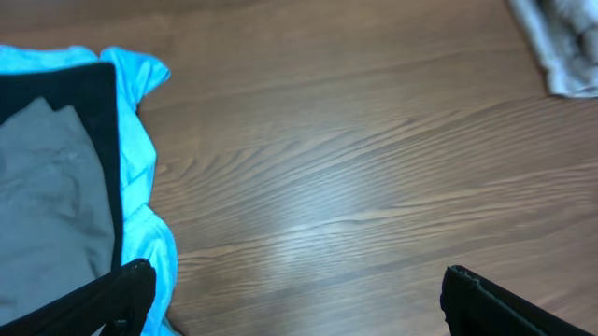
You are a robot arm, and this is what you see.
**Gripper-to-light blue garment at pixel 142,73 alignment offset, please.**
The offset is 22.7 cm left and 0.5 cm up.

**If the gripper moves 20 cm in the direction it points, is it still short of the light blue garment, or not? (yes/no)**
yes

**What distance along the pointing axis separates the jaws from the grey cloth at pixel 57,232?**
Estimated 19.2 cm.

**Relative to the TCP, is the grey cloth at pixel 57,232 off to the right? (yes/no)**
no

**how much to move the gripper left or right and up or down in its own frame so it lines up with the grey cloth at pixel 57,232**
In gripper coordinates, pointing the fingers straight at the grey cloth at pixel 57,232 calls for a shift of 26.5 cm left and 13.5 cm down.

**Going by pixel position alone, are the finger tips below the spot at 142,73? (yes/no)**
Yes.

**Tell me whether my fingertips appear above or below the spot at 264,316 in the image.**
In the image, the fingertips are above the spot at 264,316.

